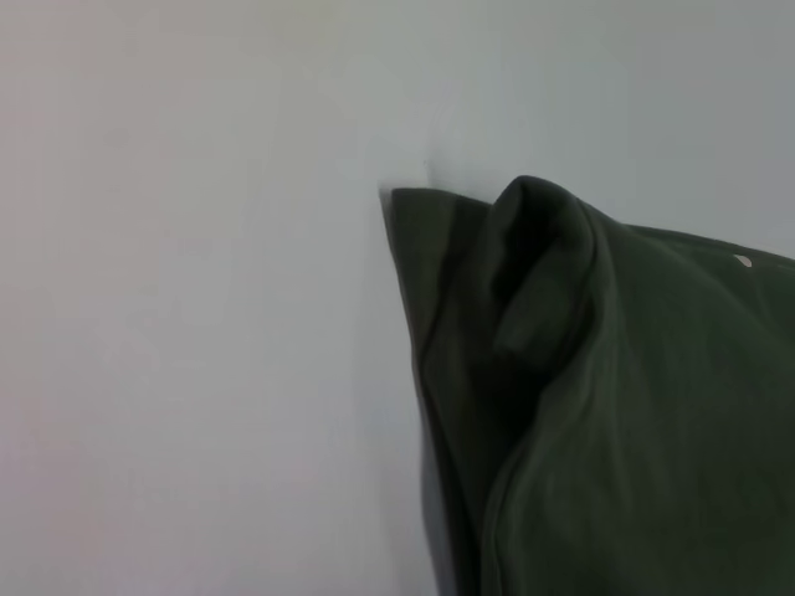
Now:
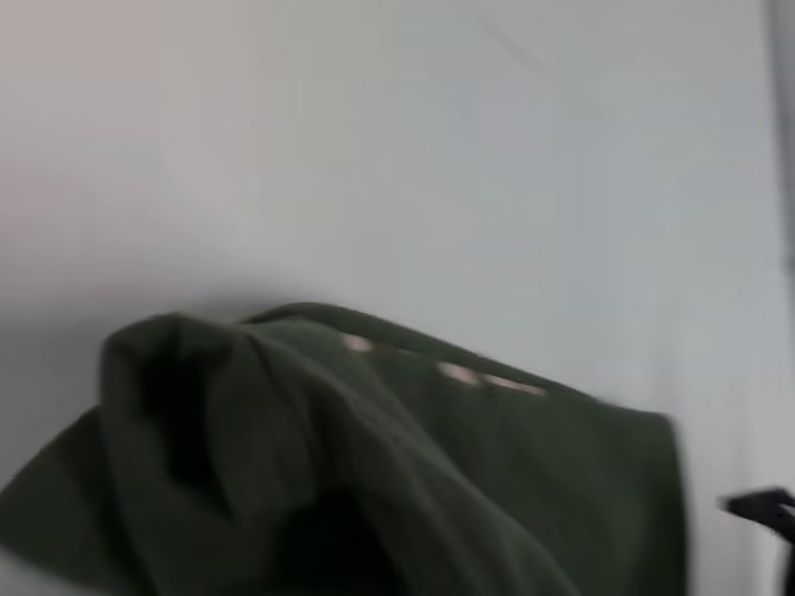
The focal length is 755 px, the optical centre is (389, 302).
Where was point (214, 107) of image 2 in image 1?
out of view
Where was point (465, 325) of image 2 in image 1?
[677, 202]
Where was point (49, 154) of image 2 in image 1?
out of view
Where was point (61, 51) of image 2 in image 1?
out of view
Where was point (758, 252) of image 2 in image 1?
out of view
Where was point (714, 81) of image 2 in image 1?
out of view
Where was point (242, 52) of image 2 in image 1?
out of view
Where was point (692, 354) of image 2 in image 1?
out of view
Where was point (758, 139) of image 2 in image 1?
out of view
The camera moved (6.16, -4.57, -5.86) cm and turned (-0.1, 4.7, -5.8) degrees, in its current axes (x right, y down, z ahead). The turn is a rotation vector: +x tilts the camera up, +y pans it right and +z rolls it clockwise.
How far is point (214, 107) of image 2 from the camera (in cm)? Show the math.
Match in image 1: out of view, so can't triangulate
Estimated depth ≈ 30.7 cm
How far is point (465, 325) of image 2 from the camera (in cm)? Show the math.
Match in image 1: (677, 202)
Lens distortion: small
Corrected for the turn = (677, 202) rotated by (0.1, -4.7, 5.8) degrees = (617, 229)
Parallax in x = 617 - 465 = 152 px
Pixels from centre = 617 - 389 = 228 px
Depth = (focal length * move right - pixels from centre * move ahead) / parallax = (755 * 6.16 - 228 * (-5.86)) / 152 = (4650.8 - (-1336.08)) / 152 = 5986.88 / 152 = 39.4 cm
